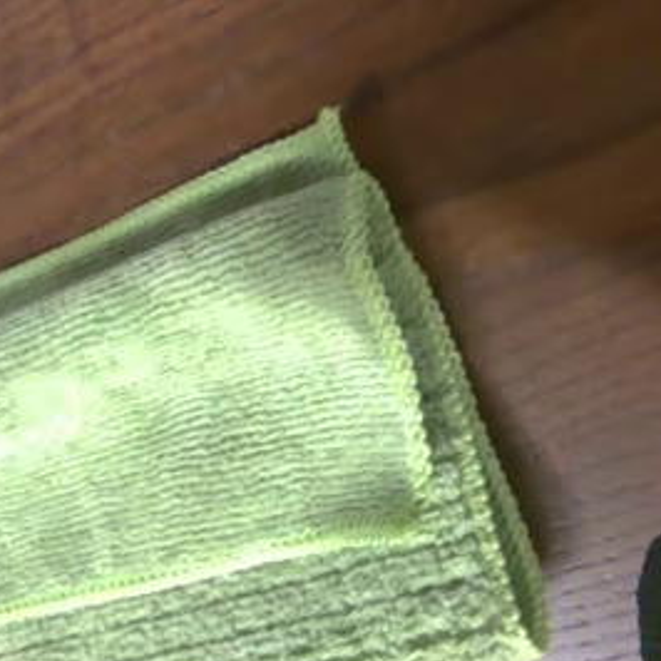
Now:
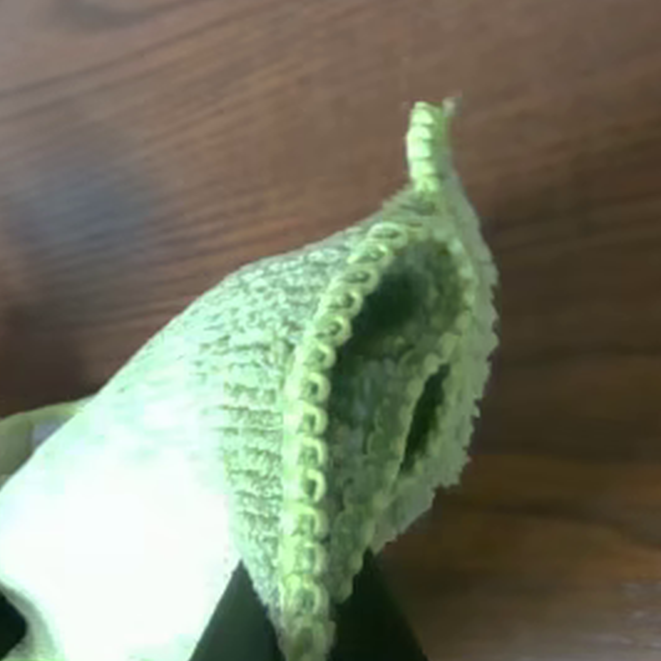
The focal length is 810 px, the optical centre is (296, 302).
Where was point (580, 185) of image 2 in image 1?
[76, 26]
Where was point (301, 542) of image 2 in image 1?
moved
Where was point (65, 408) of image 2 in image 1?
out of view
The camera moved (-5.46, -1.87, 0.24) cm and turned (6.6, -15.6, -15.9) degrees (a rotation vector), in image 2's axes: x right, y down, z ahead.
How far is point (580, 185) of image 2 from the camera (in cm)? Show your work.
Same point in image 1: (76, 26)
Lens distortion: small
Without the rotation = (76, 26) rotated by (-6.6, 15.6, 15.9) degrees = (369, 114)
Parallax in x = 369 − 580 = -211 px
Pixels from centre = 369 − 296 = 73 px
Depth = (focal length × move right − pixels from centre × move ahead) ÷ parallax = (810 × (-5.46) − 73 × 0.24) ÷ (-211) = (-4422.6 − 17.52) ÷ (-211) = -4440.12 ÷ (-211) = 21.0 cm
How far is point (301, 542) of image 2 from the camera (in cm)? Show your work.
Same point in image 1: it moved, so can't triangulate
Depth by eye ≈ 7.7 cm
